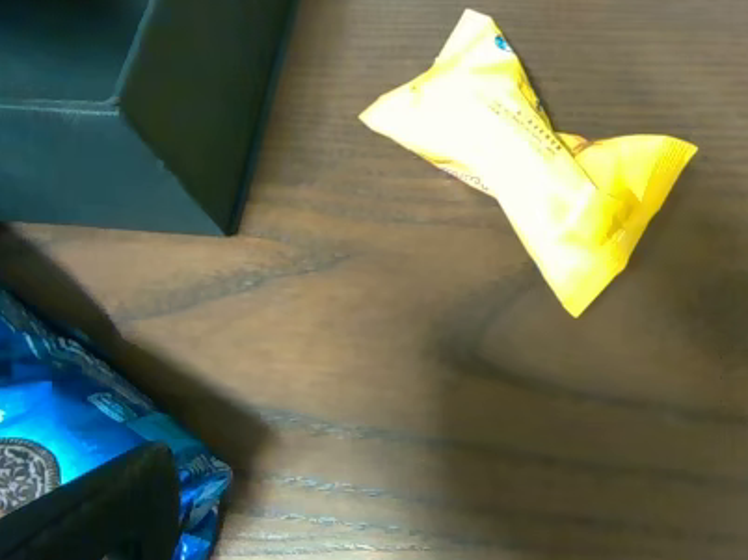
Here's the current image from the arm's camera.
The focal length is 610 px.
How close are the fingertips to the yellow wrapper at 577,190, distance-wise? Roughly 0.113 m.
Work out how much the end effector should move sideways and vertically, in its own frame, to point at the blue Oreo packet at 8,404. 0.125 m to the left, then 0.032 m down.
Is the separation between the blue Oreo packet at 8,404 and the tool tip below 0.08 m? No.
